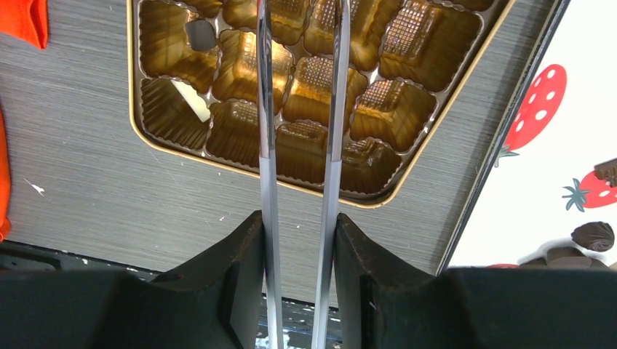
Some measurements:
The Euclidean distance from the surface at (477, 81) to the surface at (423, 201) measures 0.114 m.
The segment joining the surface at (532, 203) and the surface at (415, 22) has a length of 0.199 m.
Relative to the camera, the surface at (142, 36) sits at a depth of 0.171 m.
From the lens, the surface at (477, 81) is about 0.222 m away.
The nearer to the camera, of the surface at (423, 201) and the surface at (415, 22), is the surface at (415, 22).
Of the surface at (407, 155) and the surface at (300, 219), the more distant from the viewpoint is the surface at (300, 219).
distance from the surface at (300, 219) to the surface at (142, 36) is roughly 0.206 m
